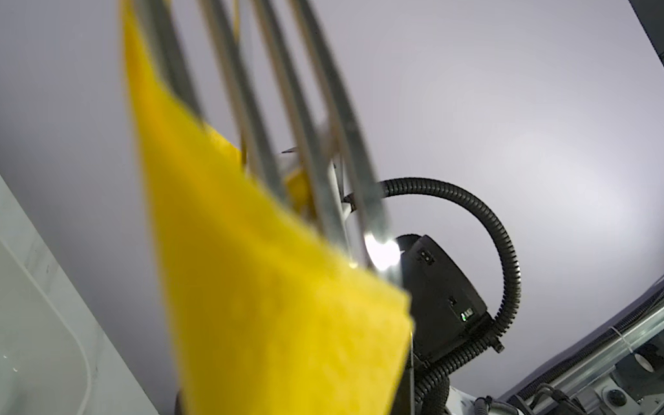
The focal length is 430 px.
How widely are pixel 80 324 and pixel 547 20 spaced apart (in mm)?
807

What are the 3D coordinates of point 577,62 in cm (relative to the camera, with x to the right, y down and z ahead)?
(38.4, -22.0, 72.8)

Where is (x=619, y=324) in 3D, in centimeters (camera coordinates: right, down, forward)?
(46.1, 17.2, 81.0)

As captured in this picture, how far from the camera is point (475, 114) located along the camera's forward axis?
719 millimetres

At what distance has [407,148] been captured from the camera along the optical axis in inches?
28.09

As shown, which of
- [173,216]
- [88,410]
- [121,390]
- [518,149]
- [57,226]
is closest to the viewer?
[173,216]

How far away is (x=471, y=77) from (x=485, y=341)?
1.768ft

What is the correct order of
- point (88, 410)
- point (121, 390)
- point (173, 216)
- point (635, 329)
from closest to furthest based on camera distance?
point (173, 216), point (88, 410), point (121, 390), point (635, 329)

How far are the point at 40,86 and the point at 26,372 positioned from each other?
1.323ft

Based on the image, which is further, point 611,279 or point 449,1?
point 611,279

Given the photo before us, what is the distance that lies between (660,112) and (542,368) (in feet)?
1.42

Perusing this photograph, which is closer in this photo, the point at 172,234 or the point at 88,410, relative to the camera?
the point at 172,234

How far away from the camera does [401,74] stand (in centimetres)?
69.0

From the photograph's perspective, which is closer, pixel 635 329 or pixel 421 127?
pixel 421 127

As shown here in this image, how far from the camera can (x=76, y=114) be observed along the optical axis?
624 millimetres

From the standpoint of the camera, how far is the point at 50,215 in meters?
0.64

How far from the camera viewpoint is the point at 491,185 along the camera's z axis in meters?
0.74

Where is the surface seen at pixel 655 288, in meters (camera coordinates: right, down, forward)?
(0.524, 0.117, 0.816)

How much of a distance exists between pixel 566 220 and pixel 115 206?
0.73 m

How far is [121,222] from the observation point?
664 mm

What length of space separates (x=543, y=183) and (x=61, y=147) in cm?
76.9

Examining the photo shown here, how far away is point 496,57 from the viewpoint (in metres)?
0.71

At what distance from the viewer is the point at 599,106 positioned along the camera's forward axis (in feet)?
2.45
